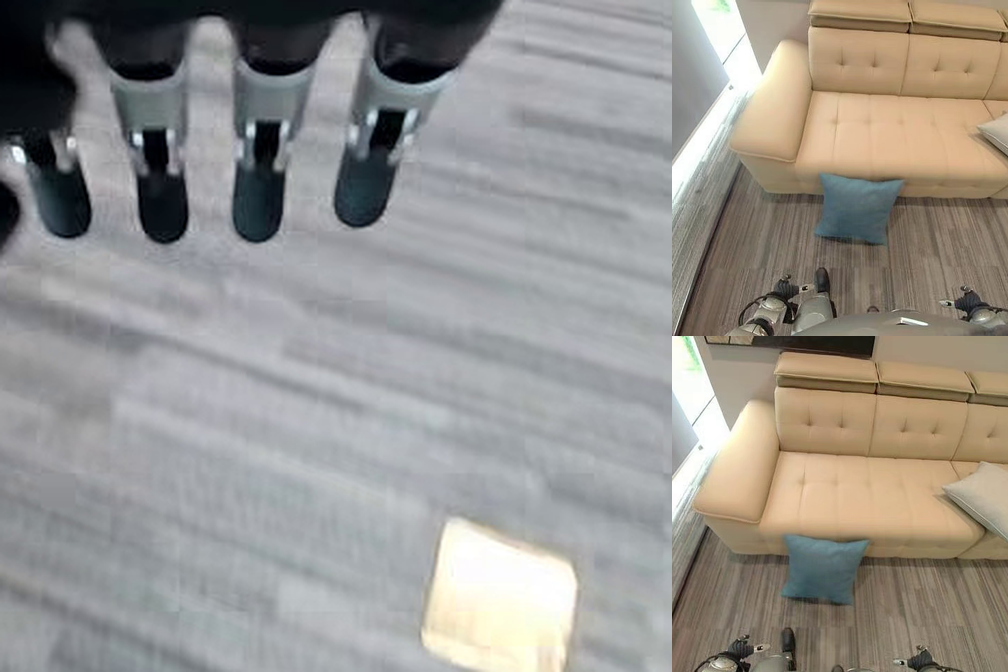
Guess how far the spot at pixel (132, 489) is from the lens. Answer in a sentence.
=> From the viewpoint of this photo, the spot at pixel (132, 489) is 651 millimetres away.
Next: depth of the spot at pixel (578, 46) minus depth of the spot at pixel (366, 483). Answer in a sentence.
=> Compared with the spot at pixel (366, 483), the spot at pixel (578, 46) is farther from the lens by 328 millimetres.
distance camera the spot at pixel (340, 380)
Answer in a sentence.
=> The distance from the camera to the spot at pixel (340, 380) is 732 millimetres.
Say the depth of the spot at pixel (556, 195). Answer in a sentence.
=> Relative to the camera, the spot at pixel (556, 195) sits at a depth of 880 millimetres.
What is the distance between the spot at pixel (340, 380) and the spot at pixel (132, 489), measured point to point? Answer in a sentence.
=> The straight-line distance between the spot at pixel (340, 380) and the spot at pixel (132, 489) is 242 millimetres.
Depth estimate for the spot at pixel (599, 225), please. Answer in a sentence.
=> From the look of it, the spot at pixel (599, 225) is 864 millimetres from the camera.
